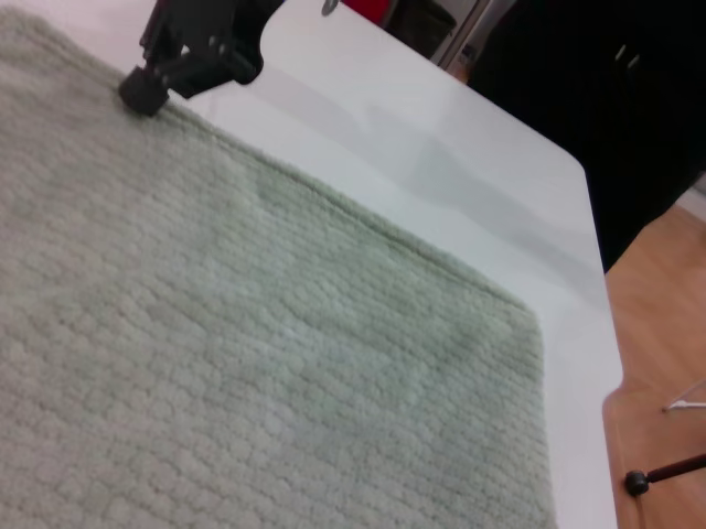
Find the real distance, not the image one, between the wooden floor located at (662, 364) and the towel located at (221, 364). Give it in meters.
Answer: About 2.12 m.
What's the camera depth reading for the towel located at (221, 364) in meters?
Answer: About 0.26 m.
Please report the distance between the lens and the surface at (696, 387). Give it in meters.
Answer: About 2.03 m.
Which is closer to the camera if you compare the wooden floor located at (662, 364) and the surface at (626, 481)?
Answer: The surface at (626, 481).
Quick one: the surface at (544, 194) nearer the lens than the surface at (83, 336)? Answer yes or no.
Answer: No.
